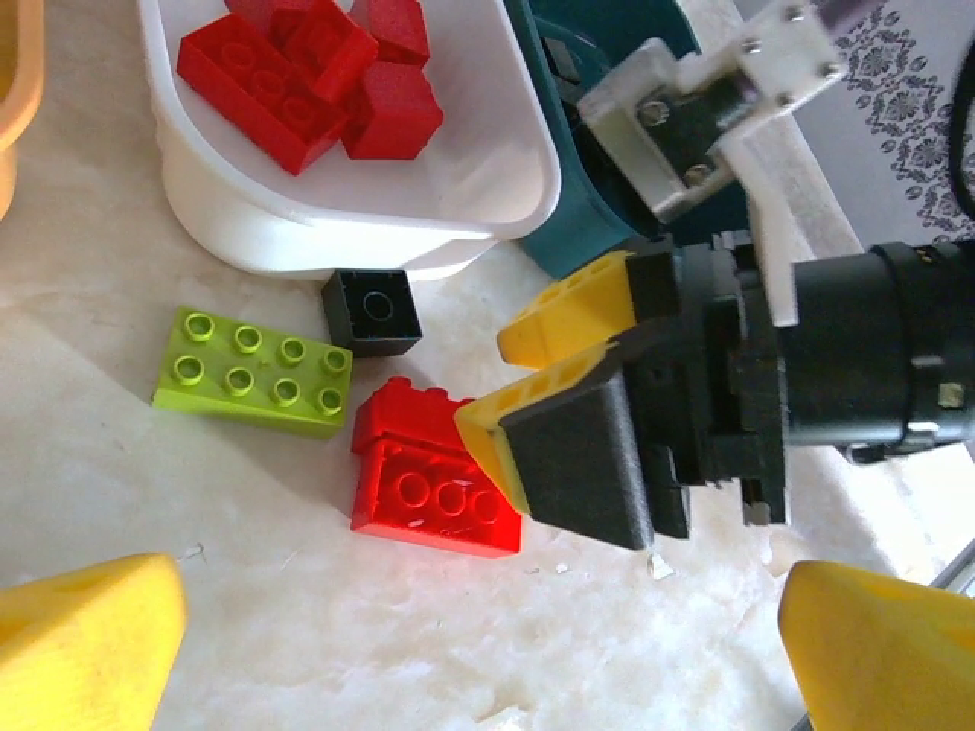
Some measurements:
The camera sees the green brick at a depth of 8 inches.
